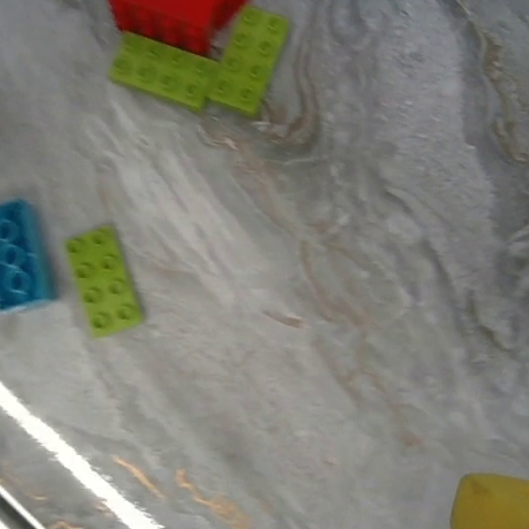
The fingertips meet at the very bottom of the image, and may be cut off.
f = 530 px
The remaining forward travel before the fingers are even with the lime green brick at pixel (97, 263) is 23.4 cm.
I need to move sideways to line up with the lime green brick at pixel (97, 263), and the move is 5.7 cm to the left.
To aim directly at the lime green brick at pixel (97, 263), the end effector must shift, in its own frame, down.
